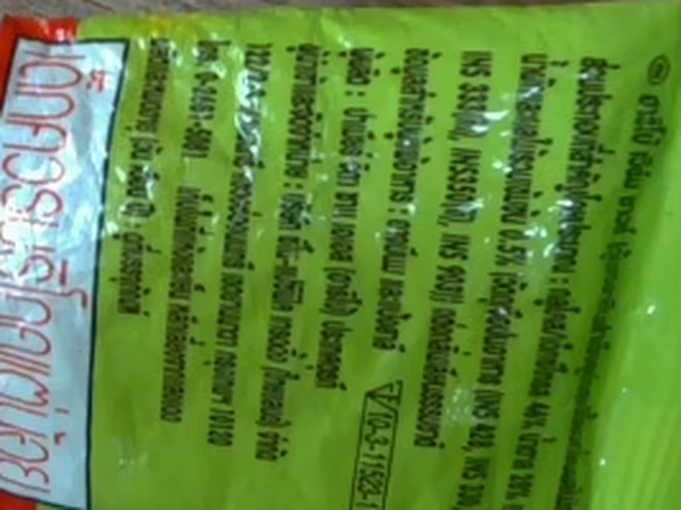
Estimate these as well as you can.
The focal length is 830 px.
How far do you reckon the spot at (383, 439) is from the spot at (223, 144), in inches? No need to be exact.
roughly 1 in
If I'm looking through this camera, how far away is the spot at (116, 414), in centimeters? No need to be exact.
roughly 8 cm
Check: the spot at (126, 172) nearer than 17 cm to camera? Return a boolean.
true
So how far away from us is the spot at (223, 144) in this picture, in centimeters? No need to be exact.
roughly 7 cm
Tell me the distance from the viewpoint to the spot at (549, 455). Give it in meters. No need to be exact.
roughly 0.08 m
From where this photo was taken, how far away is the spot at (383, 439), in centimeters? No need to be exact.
roughly 8 cm
